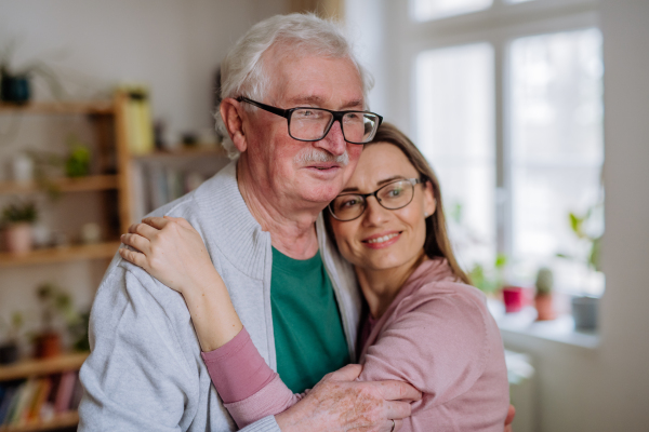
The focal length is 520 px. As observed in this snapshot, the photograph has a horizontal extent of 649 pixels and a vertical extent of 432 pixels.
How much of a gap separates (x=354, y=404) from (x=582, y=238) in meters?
2.07

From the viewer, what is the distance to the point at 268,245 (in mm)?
1235

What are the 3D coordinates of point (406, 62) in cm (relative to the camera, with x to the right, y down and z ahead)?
(57, -107, 361)

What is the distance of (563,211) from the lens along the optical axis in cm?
292

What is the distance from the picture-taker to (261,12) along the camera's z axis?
159 inches

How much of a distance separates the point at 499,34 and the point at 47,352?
3.32 meters

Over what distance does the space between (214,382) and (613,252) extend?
1.84 meters

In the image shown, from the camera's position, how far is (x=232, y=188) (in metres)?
1.27

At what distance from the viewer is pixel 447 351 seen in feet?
3.83

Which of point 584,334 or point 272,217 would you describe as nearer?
point 272,217

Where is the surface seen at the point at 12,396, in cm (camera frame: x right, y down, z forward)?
(-184, 107, 306)

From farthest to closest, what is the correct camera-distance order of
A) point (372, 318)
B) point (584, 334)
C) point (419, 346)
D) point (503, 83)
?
point (503, 83) > point (584, 334) > point (372, 318) > point (419, 346)

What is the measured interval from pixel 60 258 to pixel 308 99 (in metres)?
2.52

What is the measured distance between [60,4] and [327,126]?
3038 millimetres

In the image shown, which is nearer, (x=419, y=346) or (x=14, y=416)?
(x=419, y=346)

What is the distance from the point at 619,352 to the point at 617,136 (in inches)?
36.8

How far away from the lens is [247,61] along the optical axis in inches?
47.8

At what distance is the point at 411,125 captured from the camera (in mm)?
3656

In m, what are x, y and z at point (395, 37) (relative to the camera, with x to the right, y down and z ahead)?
(0.49, -1.23, 3.55)

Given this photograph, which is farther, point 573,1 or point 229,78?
point 573,1

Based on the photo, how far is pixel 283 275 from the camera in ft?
4.30

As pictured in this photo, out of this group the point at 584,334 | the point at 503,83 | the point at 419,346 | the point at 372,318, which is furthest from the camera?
the point at 503,83

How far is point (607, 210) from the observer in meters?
2.19
